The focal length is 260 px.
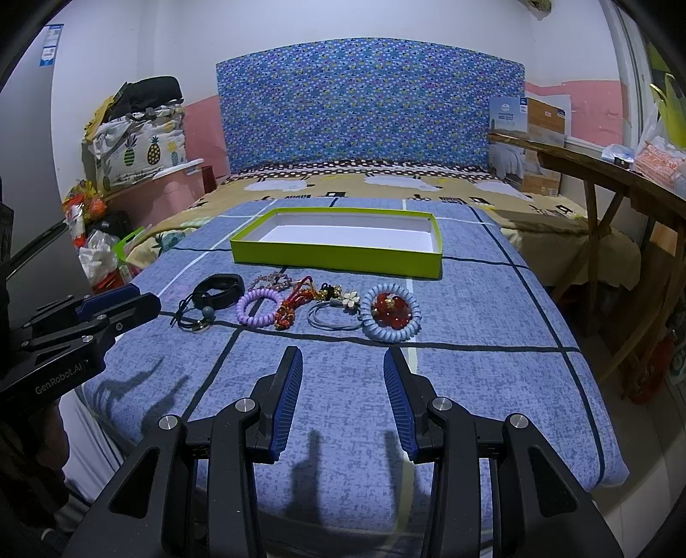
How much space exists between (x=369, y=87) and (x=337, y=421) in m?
1.632

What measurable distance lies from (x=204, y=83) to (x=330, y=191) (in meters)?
1.334

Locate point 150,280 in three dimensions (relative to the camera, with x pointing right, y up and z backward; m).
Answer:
(-0.286, 0.011, -0.321)

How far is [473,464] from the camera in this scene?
0.164ft

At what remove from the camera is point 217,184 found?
4.850ft

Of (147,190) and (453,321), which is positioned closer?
(453,321)

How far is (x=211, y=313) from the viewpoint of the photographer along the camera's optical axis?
0.247m

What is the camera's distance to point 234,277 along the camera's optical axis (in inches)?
11.53

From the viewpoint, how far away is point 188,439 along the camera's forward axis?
6.2 cm

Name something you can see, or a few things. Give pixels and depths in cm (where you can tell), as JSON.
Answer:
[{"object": "patterned headboard", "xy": [368, 115], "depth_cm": 130.3}, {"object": "red tassel charm", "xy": [288, 309], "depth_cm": 25.8}, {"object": "empty lime-green box", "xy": [338, 259], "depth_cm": 31.3}, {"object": "black wristband", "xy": [217, 291]}, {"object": "purple spiral band", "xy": [256, 307]}, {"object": "flower hair tie", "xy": [338, 313]}]

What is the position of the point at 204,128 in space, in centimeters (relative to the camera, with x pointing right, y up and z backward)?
(-91.3, 105.9, -135.0)

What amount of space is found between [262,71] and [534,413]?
6.074 feet

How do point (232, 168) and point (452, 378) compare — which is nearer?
point (452, 378)

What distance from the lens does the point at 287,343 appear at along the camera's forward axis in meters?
0.221

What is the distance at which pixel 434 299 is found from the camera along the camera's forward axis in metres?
0.266

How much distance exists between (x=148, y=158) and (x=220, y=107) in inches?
29.39

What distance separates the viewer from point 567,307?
681mm

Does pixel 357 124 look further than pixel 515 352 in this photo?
Yes
